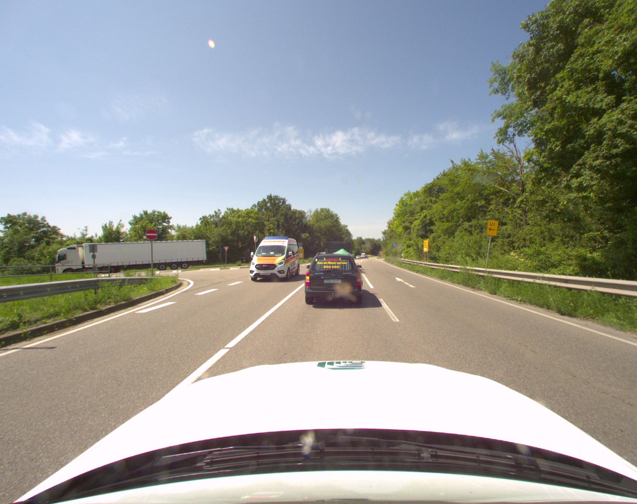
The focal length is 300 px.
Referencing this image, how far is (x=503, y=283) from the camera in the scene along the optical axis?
960 cm

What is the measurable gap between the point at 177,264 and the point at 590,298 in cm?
4396

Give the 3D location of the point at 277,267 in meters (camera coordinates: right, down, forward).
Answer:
(-2.13, 0.80, 15.60)

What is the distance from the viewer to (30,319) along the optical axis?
21.4 ft

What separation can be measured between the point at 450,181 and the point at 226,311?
69.3 feet

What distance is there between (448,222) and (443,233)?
3.87 feet

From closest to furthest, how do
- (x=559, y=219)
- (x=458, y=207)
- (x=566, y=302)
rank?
(x=566, y=302) < (x=559, y=219) < (x=458, y=207)

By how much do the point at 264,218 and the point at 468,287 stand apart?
5888cm

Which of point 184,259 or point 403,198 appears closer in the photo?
point 184,259

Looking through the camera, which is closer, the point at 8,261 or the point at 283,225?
the point at 8,261

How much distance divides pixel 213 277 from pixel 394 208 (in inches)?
1711

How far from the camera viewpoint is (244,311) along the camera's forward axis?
7808mm

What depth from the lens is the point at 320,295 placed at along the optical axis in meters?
7.98

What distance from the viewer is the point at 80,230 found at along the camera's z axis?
50.5m

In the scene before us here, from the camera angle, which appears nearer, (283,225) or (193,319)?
(193,319)

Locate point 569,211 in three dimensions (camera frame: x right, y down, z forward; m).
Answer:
(10.63, -1.66, 11.79)

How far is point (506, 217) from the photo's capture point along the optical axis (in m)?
18.1

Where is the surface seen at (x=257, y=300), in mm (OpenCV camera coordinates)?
(-1857, 1478, 9274)

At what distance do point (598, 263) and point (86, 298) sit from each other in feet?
51.5

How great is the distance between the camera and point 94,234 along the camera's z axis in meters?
43.9

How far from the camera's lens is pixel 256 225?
61.1 meters

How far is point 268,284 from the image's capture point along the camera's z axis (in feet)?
46.1

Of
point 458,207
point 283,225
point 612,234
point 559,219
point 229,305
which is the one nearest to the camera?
point 229,305
